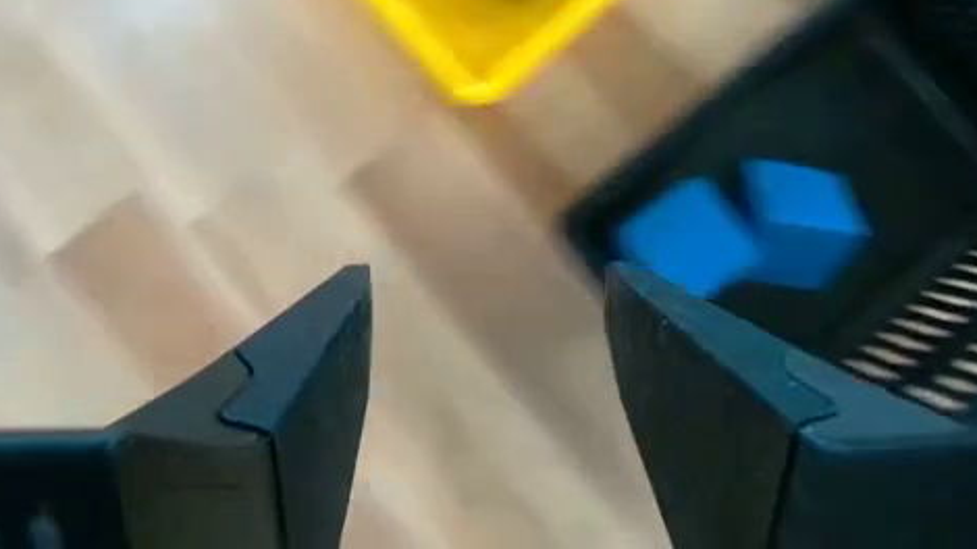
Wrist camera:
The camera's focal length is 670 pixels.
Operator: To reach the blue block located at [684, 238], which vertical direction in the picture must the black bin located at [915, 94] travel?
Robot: down
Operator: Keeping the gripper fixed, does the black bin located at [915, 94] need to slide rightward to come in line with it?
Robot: no
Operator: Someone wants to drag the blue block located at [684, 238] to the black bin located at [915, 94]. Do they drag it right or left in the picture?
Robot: right
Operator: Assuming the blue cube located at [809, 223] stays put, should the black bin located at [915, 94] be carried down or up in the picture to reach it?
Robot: down
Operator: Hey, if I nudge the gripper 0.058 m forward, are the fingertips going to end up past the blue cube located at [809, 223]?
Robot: no
